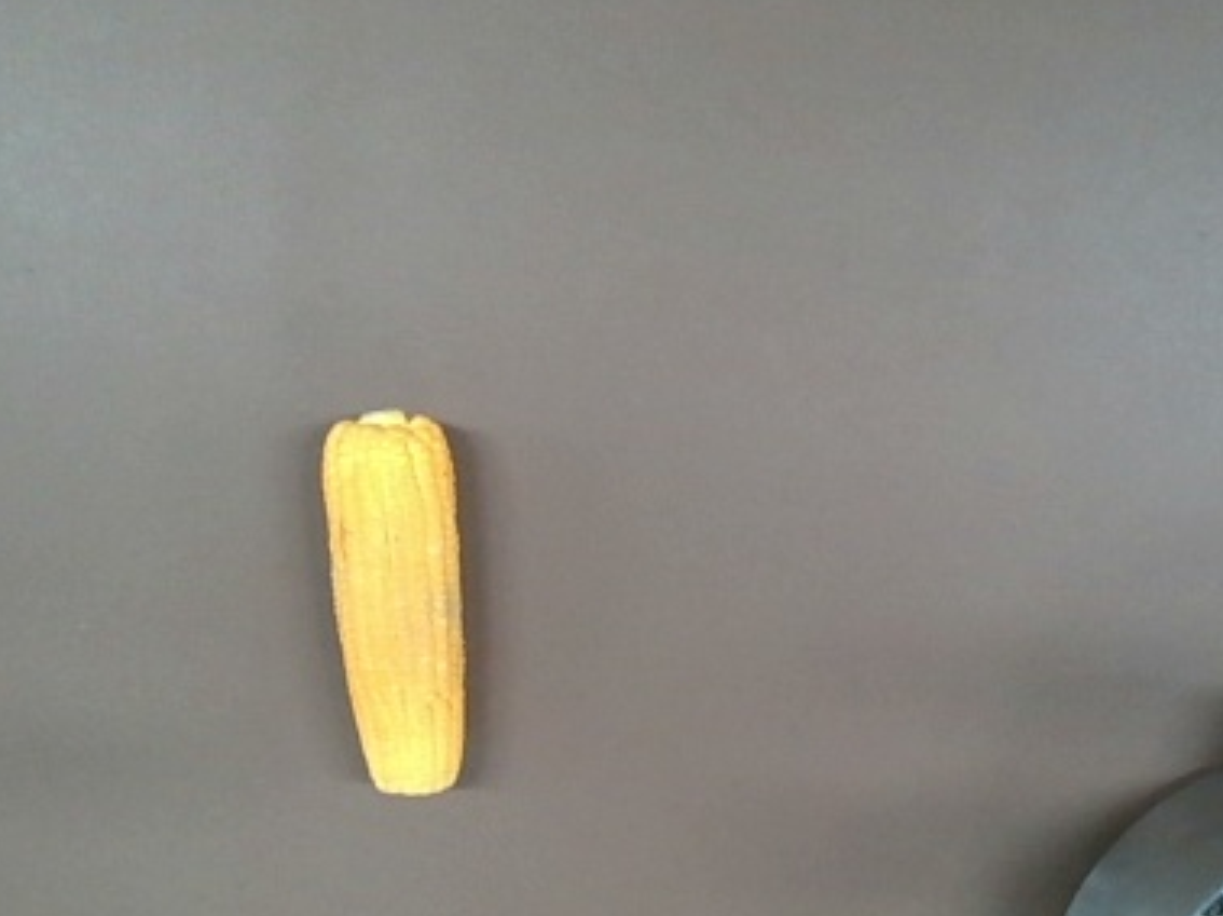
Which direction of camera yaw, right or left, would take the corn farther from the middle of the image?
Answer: right
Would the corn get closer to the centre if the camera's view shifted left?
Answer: yes
